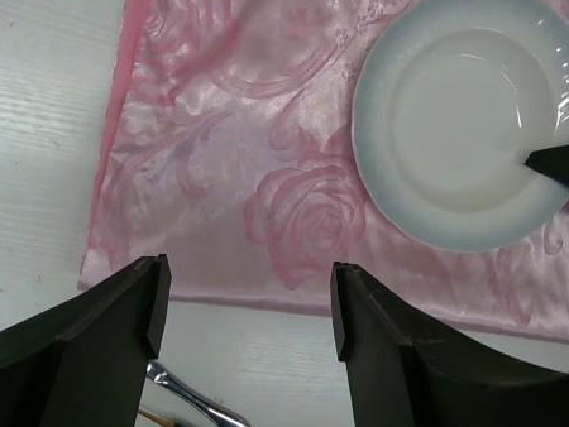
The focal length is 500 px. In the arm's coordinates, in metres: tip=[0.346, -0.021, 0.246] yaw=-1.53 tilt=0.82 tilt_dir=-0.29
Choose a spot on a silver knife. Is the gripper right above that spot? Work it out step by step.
Silver knife: at (232, 422)
Spot straight below the gripper: (158, 202)
Offset right in the image ≈ 0.057 m
Offset up in the image ≈ -0.189 m
Image right, in the arm's axes = (cos(yaw), sin(yaw)) = (cos(-1.53), sin(-1.53)) = (0.041, -0.999)
Image up, in the arm's axes = (-sin(yaw), cos(yaw)) = (0.999, 0.041)
Move = offset right × image right + offset up × image up = 0.057 × (0.041, -0.999) + (-0.189) × (0.999, 0.041) = (-0.186, -0.065) m
Target = tip + move = (0.346, -0.021) + (-0.186, -0.065) = (0.160, -0.086) m
Length of the move = √((-0.186)² + (-0.065)²) = 0.197 m
Lined up (within 0.02 m)? 0.197 ≥ 0.02, so no
